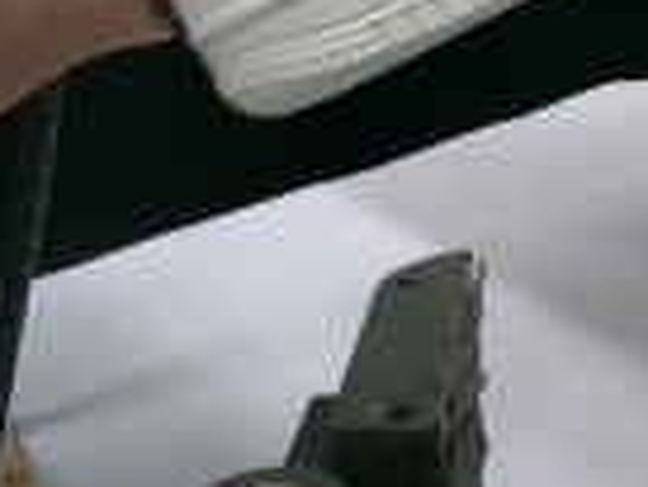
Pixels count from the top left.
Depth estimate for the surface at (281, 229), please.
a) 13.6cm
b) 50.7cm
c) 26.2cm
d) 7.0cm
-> b)
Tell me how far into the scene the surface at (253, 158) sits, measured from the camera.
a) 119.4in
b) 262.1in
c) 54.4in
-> c)
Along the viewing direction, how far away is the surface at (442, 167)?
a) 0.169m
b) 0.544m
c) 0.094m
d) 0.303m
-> b)
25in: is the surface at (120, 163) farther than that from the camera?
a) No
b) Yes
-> b)
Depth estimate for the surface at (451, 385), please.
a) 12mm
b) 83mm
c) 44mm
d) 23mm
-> b)
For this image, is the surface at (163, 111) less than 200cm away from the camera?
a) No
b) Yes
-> b)
